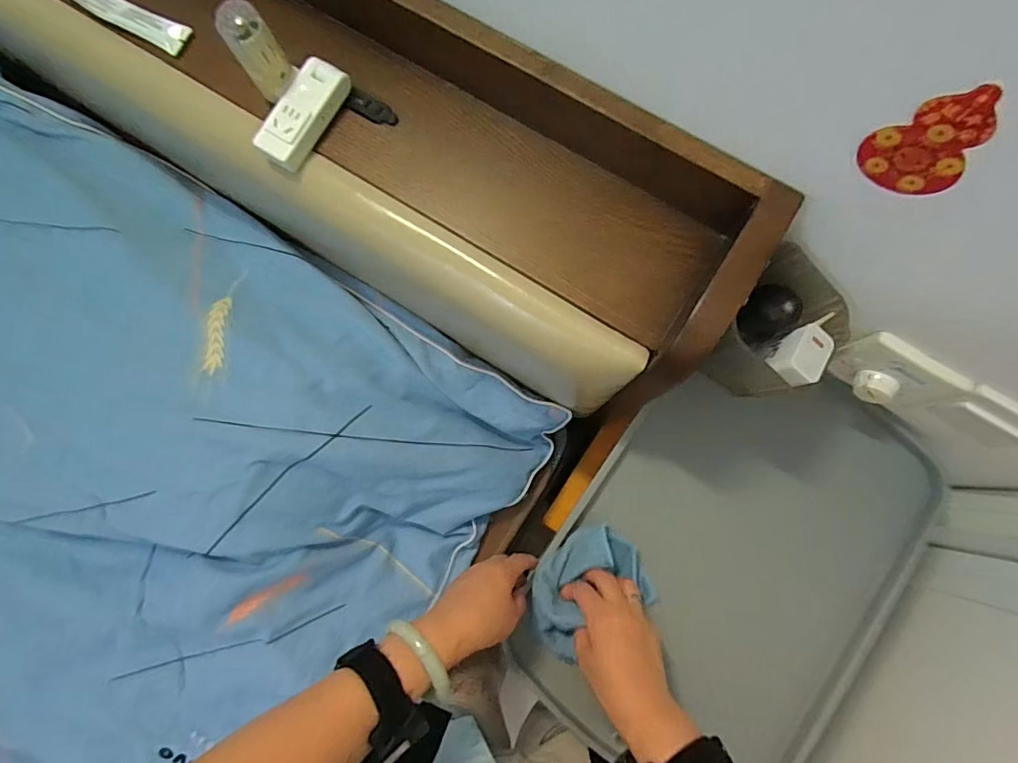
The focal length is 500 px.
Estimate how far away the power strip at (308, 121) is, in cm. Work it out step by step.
Opposite edges: (334, 65), (271, 162)
Actual span ≈ 9.7 cm
Span in pixels = √((334 - 271)² + (162 - 65)²) = 116 px
Distance from the camera = focal length × actual span / span in pixels = 500 × 9.7 / 116 = 41.8 cm
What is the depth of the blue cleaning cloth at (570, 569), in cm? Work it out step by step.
Opposite edges: (534, 629), (637, 549)
Actual span ≈ 13.1 cm
Span in pixels = √((637 - 534)² + (629 - 549)²) = 130 px
Distance from the camera = focal length × actual span / span in pixels = 500 × 13.1 / 130 = 50.4 cm
